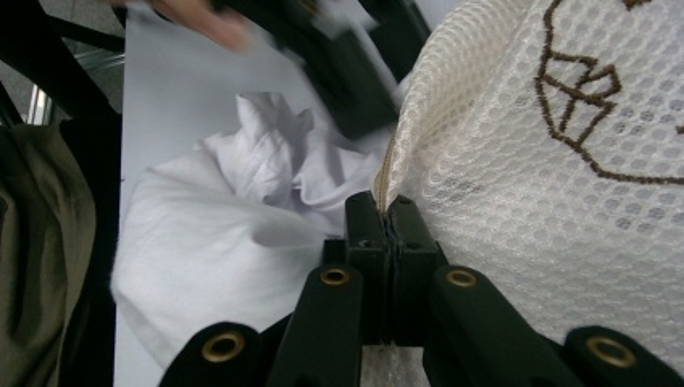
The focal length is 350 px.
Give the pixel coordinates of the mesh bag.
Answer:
(523,162)

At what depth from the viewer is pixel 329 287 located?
0.07 metres

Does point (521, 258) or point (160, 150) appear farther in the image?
point (160, 150)

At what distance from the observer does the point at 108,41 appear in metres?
1.06

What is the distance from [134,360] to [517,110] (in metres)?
0.24

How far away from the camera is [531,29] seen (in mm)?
150

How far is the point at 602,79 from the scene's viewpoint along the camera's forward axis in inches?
5.88

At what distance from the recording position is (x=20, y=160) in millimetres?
339

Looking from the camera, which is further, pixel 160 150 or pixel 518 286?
pixel 160 150

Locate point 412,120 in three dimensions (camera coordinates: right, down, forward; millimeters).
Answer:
(24, -25, 121)

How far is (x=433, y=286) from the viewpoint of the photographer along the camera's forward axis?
0.240 ft

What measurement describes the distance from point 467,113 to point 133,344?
0.22 m

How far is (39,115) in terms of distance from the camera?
1.13 metres

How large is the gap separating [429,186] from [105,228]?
31.6cm

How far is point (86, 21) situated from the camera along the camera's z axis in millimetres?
1133

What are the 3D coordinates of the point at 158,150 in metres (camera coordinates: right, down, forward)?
(-0.130, -0.030, 0.248)

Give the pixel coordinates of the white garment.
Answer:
(210, 234)

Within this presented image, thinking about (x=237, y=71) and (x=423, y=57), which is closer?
(x=423, y=57)

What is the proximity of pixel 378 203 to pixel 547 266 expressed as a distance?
8.4cm
